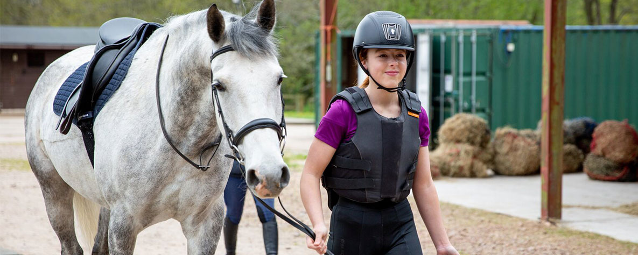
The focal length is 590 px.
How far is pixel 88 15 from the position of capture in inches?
1494

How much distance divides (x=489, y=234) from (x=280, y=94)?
4.16 meters

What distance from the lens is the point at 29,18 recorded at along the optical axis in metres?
38.7

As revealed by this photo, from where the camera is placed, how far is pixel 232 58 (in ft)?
7.39

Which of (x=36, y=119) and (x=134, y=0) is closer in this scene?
(x=36, y=119)

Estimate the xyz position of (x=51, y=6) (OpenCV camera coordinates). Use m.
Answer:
(-17.58, -7.99, 38.81)

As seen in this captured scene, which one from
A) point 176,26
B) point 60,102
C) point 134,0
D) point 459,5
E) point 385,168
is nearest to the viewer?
point 385,168

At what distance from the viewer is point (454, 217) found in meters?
6.65

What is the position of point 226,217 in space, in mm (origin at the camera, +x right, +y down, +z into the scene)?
(-690, 672, 4395)

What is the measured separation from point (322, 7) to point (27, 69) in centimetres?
2433

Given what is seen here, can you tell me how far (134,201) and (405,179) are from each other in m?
1.24

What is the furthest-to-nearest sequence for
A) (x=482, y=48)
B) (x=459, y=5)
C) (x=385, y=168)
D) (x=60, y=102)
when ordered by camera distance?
(x=459, y=5) > (x=482, y=48) > (x=60, y=102) > (x=385, y=168)

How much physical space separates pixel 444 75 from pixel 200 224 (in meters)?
8.99

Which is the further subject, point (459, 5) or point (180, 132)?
point (459, 5)

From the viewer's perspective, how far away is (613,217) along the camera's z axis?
650cm

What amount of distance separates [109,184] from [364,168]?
126cm

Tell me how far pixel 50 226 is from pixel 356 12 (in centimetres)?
2122

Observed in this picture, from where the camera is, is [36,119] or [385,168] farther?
[36,119]

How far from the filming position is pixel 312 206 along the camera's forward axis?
2330 millimetres

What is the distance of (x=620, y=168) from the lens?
8891 millimetres

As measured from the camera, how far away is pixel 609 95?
36.1 ft

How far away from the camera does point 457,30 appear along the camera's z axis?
36.6 ft

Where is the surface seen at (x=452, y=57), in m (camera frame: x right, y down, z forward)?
(2.52, -1.32, 11.15)
